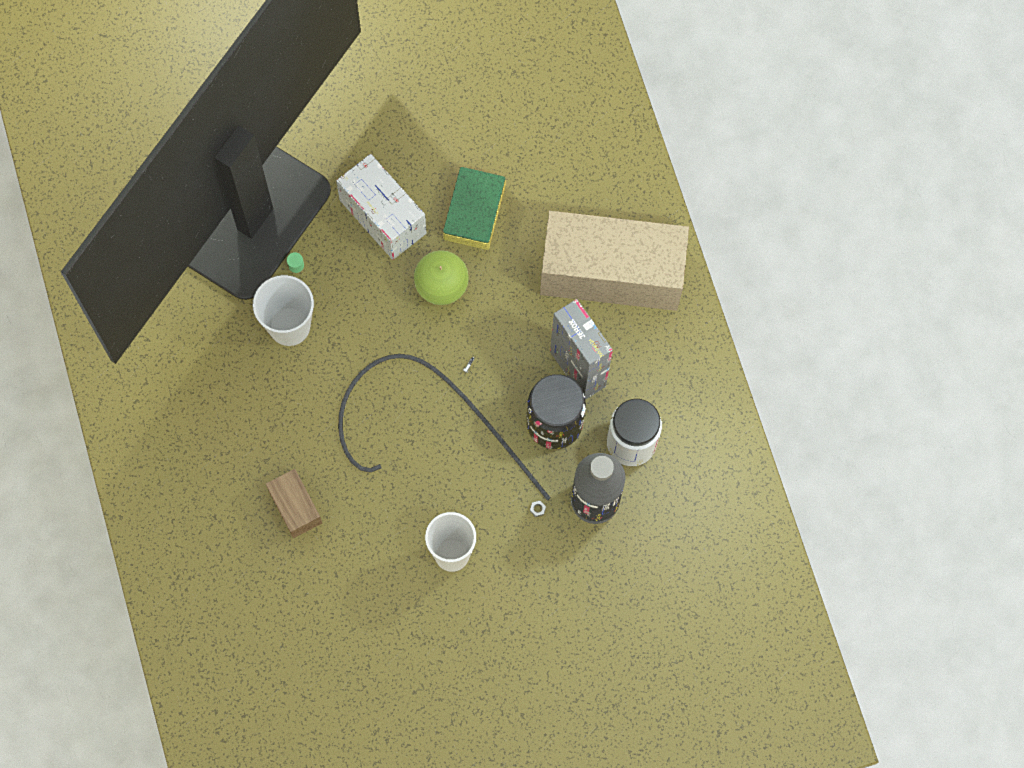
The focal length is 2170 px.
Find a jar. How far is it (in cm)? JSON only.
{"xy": [555, 411], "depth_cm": 292.6}
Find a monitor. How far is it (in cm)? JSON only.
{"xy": [218, 177], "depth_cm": 291.4}
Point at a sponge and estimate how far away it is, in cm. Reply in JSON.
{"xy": [474, 208], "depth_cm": 309.8}
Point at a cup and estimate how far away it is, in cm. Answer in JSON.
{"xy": [451, 540], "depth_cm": 299.1}
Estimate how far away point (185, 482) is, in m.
3.02
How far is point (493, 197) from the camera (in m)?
3.10
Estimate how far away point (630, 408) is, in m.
2.93
